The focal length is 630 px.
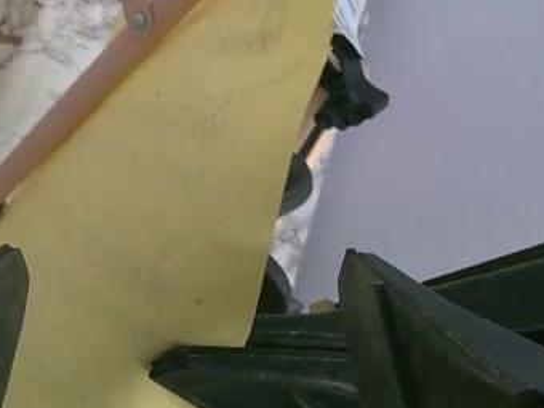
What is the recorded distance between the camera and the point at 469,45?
0.811m

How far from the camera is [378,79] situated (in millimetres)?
851

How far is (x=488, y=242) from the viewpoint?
0.806 meters

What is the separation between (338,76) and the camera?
652mm

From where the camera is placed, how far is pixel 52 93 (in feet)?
1.118

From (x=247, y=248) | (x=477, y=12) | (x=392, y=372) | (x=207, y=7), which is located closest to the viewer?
(x=392, y=372)

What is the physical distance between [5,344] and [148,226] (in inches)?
2.11

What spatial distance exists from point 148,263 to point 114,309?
0.016 meters

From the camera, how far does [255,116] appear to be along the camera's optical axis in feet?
0.545

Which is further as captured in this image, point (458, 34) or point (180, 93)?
point (458, 34)

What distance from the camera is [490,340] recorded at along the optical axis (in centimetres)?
9.3

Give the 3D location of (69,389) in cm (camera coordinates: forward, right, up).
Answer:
(17.2, -5.7, -5.2)

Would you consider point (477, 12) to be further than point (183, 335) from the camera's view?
Yes

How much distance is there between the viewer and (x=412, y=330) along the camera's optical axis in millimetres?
102

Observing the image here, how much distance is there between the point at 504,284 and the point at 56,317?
13.0 centimetres

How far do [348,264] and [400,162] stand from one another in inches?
28.09

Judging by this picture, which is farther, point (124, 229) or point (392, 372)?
point (124, 229)

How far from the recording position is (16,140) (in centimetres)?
32.7

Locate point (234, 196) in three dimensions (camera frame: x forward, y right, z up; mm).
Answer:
(162, -10, 2)

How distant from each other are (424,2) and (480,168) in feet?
0.747

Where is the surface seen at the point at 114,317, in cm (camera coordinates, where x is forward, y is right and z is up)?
(16.9, -4.3, -3.1)

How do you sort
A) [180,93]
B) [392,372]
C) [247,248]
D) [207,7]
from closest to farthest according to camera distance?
[392,372]
[247,248]
[180,93]
[207,7]
